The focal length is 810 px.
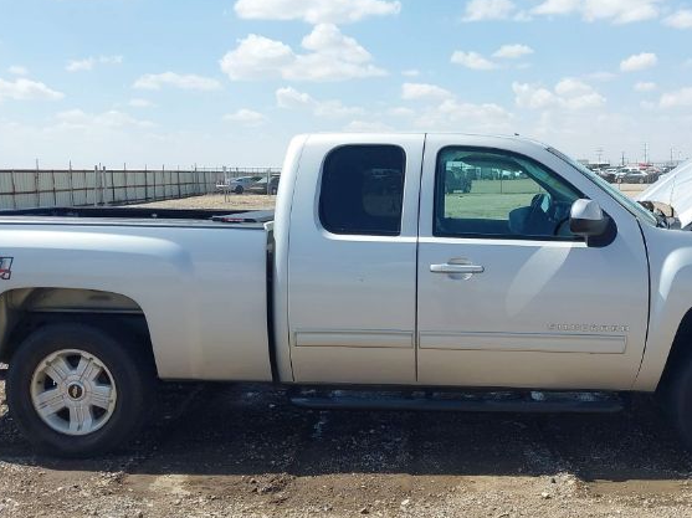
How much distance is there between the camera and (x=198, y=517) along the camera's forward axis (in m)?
4.13

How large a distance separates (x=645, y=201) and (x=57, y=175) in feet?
109

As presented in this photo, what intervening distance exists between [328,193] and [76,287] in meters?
1.55

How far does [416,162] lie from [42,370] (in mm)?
2528

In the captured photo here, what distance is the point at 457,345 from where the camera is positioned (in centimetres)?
455

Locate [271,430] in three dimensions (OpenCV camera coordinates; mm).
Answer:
(-497, 1150, 5468)

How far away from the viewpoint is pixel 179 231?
477 centimetres

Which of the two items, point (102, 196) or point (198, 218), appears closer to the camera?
point (198, 218)

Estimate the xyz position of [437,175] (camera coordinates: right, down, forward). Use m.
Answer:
(0.53, -0.48, 4.65)

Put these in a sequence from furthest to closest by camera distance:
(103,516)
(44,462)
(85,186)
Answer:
(85,186) > (44,462) > (103,516)

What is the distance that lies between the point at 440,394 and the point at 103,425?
2.01m

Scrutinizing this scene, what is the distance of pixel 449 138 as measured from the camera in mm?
4724

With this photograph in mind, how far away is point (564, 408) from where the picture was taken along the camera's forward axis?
180 inches

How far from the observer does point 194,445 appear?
17.1ft

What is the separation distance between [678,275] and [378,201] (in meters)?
1.73

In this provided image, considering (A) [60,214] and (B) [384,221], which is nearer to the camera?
(B) [384,221]

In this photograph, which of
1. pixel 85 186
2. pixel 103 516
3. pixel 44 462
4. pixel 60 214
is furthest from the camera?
pixel 85 186

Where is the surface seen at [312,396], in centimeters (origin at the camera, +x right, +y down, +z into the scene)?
(-19, 80, 474)

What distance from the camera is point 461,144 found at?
15.4ft

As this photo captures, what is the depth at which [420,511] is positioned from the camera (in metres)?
4.14

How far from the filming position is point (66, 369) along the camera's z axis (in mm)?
4922

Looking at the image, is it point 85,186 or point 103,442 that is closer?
point 103,442

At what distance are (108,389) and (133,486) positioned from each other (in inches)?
25.1
